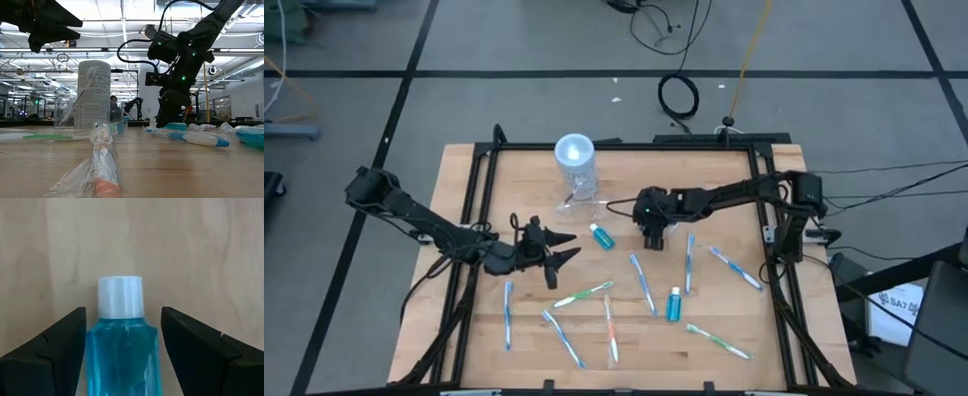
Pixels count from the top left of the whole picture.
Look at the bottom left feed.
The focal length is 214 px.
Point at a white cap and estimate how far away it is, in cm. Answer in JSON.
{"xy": [120, 298], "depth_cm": 9.5}
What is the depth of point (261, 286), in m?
0.128
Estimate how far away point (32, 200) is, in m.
0.117
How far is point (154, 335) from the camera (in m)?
0.097
